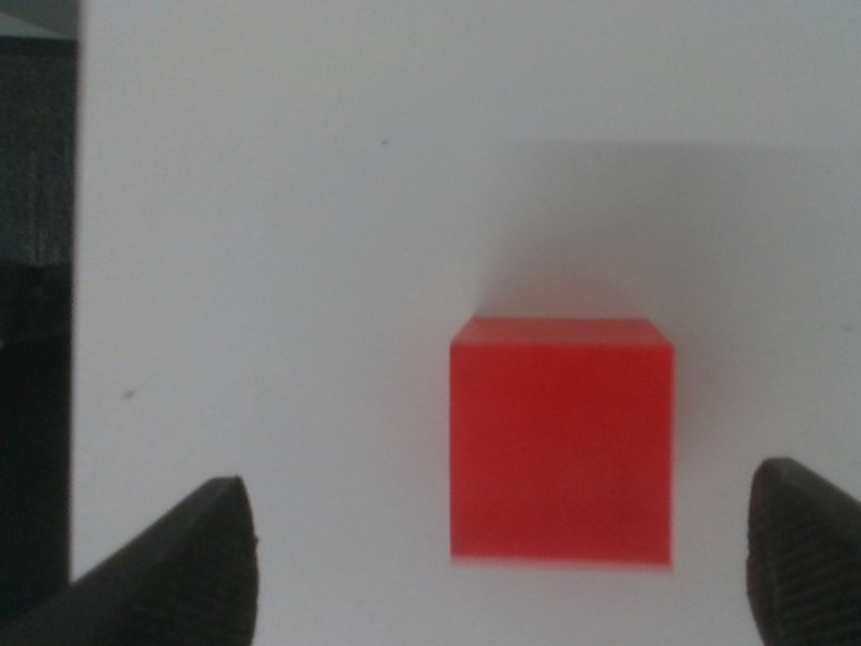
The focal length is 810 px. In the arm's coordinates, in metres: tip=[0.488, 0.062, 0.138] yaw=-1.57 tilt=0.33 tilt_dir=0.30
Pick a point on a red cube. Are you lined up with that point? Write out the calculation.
Red cube: at (562, 440)
Spot straight below the gripper: (533, 443)
Offset right in the image ≈ 0.006 m
Offset up in the image ≈ 0.001 m
Image right, in the arm's axes = (cos(yaw), sin(yaw)) = (cos(-1.57), sin(-1.57)) = (0.001, -1.000)
Image up, in the arm's axes = (-sin(yaw), cos(yaw)) = (1.000, 0.001)
Move = offset right × image right + offset up × image up = 0.006 × (0.001, -1.000) + 0.001 × (1.000, 0.001) = (0.001, -0.006) m
Goal = tip + move = (0.488, 0.062) + (0.001, -0.006) = (0.489, 0.056) m
Length of the move = √(0.001² + (-0.006)²) = 0.006 m
Lined up (within 0.02 m)? 0.006 < 0.02, so yes
